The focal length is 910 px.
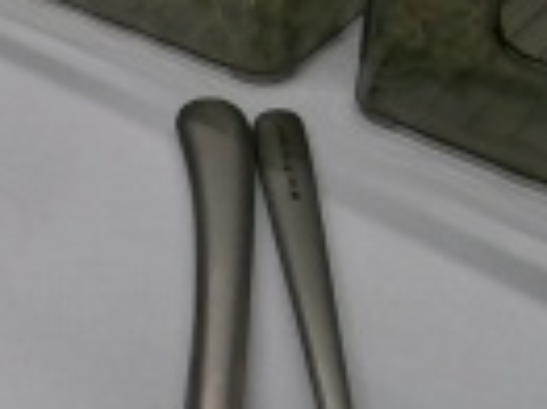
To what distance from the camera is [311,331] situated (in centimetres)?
19.0

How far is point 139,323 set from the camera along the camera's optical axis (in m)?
0.19

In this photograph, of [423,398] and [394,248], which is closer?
[423,398]

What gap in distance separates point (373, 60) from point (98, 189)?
0.244 ft

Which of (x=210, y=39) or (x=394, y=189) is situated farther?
(x=210, y=39)

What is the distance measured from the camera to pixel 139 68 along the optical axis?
0.27 m

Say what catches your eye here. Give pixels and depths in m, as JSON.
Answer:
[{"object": "knife", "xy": [210, 394], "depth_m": 0.178}]

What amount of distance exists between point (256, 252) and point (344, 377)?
4.1 cm

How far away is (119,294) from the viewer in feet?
0.66

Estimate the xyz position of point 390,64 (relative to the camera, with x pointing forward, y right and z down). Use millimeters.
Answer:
(235, 26, -33)

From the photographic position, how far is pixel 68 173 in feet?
0.76

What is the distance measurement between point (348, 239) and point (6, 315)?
7.9 cm

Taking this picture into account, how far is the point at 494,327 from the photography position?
197 mm

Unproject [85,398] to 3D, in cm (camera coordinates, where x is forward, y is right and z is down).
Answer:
(17.8, -3.7, 3.9)

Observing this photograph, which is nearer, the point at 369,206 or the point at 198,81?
the point at 369,206

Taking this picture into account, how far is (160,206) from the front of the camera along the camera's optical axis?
22.1cm

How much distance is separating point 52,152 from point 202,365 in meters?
0.08

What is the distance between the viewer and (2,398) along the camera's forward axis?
17.7cm
